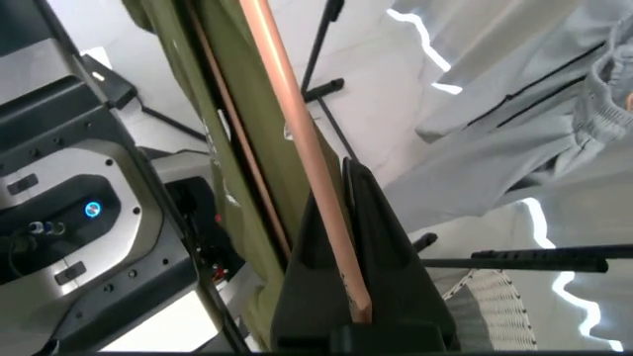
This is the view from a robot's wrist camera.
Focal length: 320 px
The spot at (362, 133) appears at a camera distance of 129.6 centimeters.
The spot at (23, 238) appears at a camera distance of 31.1 centimeters.
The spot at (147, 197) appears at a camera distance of 34.7 centimeters.
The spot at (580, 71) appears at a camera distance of 36.1 centimeters.
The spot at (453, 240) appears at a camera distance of 127.7 centimeters.
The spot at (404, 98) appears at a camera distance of 137.7 centimeters.
